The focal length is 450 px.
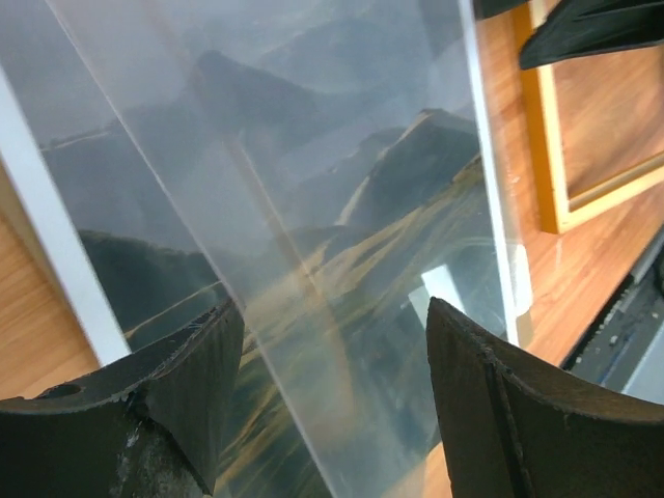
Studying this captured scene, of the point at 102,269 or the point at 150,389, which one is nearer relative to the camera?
the point at 150,389

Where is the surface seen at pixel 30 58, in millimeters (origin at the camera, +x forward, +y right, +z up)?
(171, -115, 73)

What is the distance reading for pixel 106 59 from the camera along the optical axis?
186 millimetres

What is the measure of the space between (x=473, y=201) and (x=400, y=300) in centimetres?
10.0

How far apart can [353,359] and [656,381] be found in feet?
1.914

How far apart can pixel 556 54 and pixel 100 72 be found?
0.810ft

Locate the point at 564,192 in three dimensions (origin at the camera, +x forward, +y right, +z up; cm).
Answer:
(38.8, 20.4, 4.9)

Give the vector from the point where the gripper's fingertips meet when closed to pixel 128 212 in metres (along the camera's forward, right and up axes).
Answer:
(0.048, -0.090, 0.035)

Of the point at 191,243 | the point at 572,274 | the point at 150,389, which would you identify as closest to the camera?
the point at 150,389

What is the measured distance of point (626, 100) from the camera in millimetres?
486

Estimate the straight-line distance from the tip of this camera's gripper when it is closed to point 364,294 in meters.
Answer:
0.137

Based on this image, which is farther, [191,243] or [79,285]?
[191,243]

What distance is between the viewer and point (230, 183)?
22.4 centimetres

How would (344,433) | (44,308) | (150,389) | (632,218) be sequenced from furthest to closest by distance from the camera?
1. (632,218)
2. (344,433)
3. (44,308)
4. (150,389)

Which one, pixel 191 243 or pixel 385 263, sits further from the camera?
pixel 385 263

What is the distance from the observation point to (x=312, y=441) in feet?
0.895

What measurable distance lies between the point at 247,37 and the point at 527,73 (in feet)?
0.804

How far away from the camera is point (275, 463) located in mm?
258

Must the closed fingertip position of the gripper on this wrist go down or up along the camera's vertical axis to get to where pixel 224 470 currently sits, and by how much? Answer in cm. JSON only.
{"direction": "down", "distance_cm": 10.0}

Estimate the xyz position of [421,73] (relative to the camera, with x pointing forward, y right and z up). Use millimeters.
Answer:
(293, 59, 115)

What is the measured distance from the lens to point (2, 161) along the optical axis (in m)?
0.170

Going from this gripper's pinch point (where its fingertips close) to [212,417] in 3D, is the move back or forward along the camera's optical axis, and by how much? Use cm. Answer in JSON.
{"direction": "back", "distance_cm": 4.0}

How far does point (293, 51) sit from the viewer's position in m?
0.237

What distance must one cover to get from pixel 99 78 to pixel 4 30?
33 mm

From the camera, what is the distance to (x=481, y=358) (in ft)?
0.305

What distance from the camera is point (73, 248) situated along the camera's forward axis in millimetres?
186

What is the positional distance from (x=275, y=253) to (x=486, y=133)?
199mm
